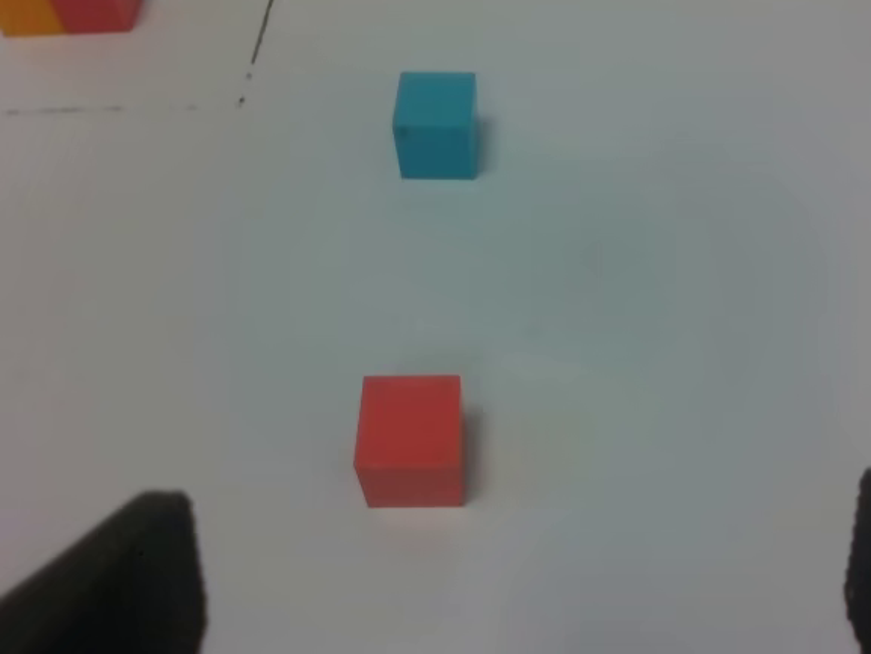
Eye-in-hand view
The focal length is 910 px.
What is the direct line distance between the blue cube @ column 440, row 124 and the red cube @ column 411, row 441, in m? ~0.18 m
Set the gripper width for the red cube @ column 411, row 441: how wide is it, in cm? I'd put it at 4 cm.
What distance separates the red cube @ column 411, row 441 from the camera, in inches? Its depth is about 14 in.
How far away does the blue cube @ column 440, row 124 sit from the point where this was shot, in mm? Roughly 452 mm from the viewpoint.
